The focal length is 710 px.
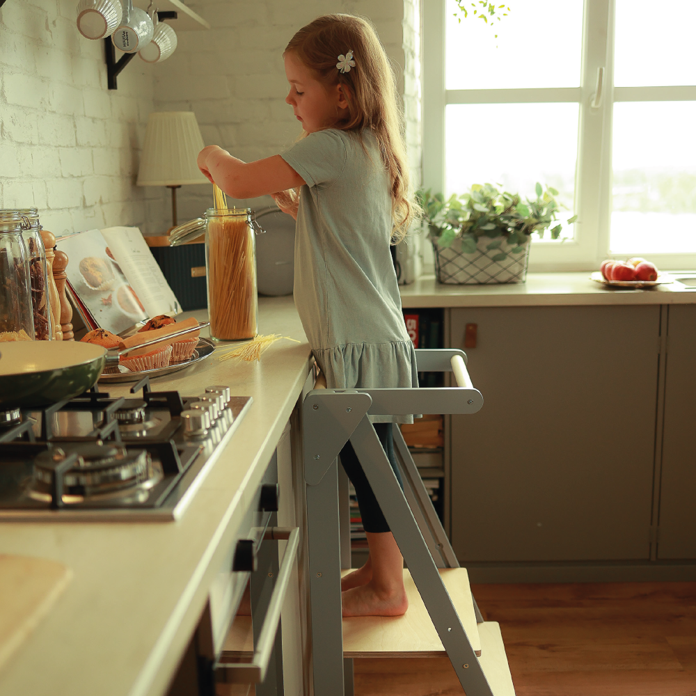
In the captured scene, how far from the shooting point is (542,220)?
229cm

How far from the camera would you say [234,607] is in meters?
0.74

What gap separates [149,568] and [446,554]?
4.25 feet

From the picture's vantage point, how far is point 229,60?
232 cm

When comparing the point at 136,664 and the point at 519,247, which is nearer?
the point at 136,664

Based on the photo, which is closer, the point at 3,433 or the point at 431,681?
the point at 3,433

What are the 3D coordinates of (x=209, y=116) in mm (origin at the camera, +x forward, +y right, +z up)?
(2361, -462, 770)

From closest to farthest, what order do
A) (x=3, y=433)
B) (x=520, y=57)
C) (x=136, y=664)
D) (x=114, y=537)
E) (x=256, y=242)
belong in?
(x=136, y=664) → (x=114, y=537) → (x=3, y=433) → (x=256, y=242) → (x=520, y=57)

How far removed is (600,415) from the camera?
2.23 m

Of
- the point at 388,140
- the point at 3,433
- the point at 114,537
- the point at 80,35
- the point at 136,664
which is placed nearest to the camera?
the point at 136,664

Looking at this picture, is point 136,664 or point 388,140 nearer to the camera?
point 136,664

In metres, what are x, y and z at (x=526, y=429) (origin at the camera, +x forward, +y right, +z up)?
(2.25, 0.57, -0.26)

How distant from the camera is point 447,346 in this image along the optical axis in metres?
2.21

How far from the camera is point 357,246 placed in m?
1.32

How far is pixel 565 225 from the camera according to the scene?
266 cm

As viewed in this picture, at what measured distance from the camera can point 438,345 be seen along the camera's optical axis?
2.25 metres

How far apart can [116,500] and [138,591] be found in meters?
0.14

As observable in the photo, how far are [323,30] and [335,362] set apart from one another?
24.1 inches

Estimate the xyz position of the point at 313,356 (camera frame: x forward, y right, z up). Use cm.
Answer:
(135, -7, -2)

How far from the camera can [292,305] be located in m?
2.03

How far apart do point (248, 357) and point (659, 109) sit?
6.87 ft

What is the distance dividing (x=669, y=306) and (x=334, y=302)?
4.35ft

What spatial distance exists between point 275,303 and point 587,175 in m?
1.34
